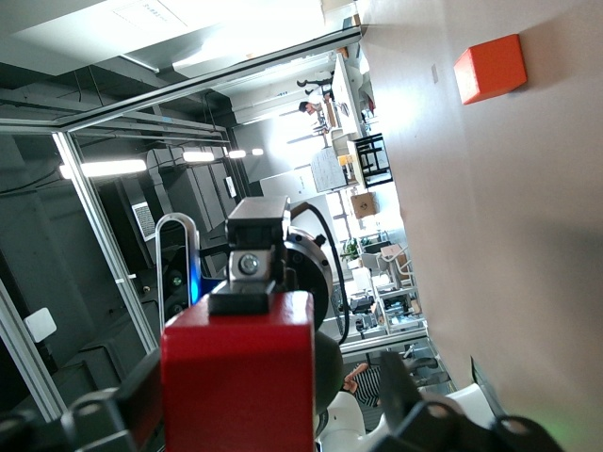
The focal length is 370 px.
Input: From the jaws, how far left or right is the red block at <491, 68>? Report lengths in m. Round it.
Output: right: 0.20 metres
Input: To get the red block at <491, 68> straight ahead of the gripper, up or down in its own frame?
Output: up
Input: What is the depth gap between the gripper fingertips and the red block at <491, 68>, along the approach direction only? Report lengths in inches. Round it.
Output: about 9 inches
